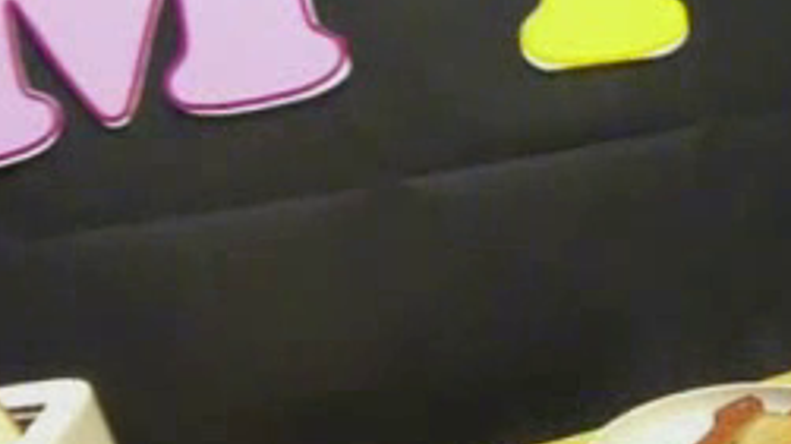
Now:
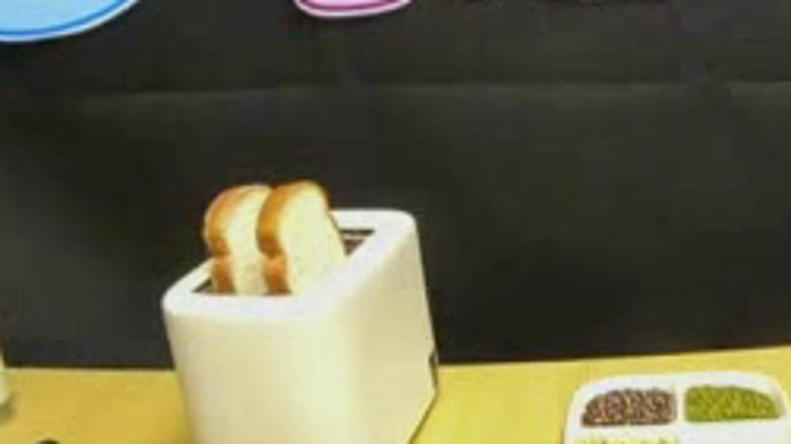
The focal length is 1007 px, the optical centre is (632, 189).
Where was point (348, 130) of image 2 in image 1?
[14, 289]
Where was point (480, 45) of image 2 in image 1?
[136, 179]
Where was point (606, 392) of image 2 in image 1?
out of view
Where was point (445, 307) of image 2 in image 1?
out of view
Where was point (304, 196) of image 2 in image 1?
out of view
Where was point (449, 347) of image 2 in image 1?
out of view
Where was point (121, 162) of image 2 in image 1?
out of view
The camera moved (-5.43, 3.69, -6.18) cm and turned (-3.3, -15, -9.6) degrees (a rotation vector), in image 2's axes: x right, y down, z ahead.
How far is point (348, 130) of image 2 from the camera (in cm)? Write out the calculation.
Same point in image 1: (14, 289)
Lens distortion: too large to triangulate
Depth ≈ 89.3 cm
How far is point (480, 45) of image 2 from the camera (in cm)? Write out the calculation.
Same point in image 1: (136, 179)
Lens distortion: too large to triangulate
Depth ≈ 89.5 cm
